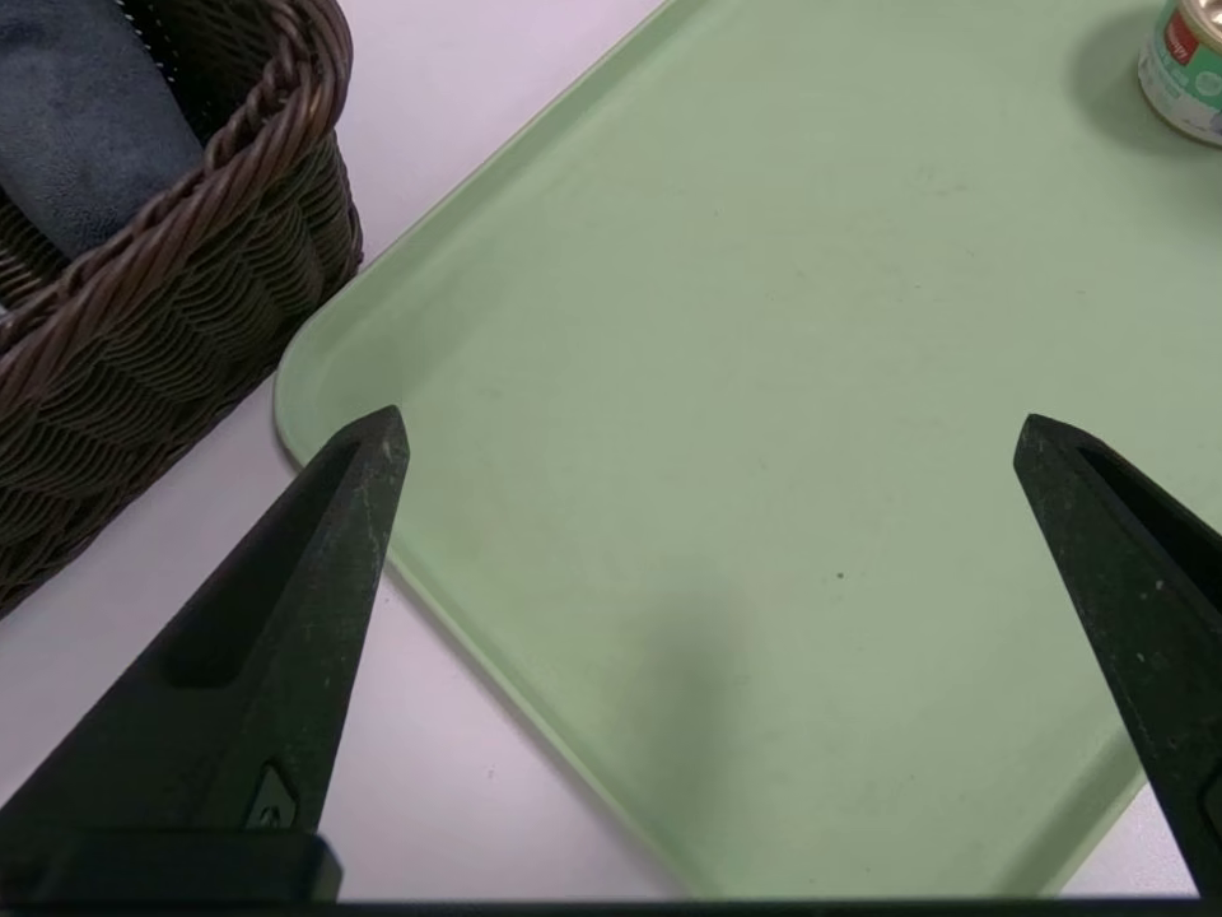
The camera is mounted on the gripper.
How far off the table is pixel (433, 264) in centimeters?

0.0

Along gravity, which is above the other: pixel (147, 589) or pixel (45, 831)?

pixel (45, 831)

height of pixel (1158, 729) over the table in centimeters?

13.8

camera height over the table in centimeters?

23.9

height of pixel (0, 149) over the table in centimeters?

7.2

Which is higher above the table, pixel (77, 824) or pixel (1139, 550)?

pixel (77, 824)

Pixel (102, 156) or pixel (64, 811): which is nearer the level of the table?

pixel (102, 156)

